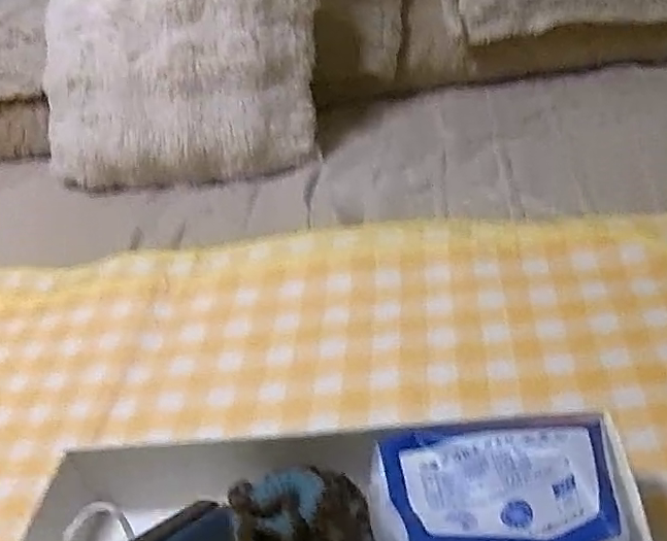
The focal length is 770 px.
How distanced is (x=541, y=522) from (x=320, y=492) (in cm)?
10.8

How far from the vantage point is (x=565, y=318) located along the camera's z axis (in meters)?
0.525

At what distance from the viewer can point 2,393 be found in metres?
0.587

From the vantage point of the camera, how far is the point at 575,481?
32.8cm

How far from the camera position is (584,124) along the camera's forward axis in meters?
0.798

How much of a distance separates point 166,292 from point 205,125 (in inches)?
8.91

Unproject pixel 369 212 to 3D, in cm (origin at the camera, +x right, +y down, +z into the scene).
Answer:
(3.3, -5.3, 71.0)

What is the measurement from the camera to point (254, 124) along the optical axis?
808mm

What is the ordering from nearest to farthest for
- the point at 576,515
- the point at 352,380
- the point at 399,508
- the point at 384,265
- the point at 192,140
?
the point at 576,515 → the point at 399,508 → the point at 352,380 → the point at 384,265 → the point at 192,140

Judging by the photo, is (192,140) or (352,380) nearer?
(352,380)

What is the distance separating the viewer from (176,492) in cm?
43.4

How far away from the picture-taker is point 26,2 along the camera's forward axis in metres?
0.992

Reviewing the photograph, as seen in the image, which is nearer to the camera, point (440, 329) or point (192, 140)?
point (440, 329)

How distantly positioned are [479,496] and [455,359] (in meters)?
0.178

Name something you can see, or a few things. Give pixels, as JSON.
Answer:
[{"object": "shallow white box", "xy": [646, 531]}]

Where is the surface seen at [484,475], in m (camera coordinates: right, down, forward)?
(0.070, 0.097, 0.349)

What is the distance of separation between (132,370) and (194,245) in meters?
0.179

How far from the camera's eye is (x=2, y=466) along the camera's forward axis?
514 mm
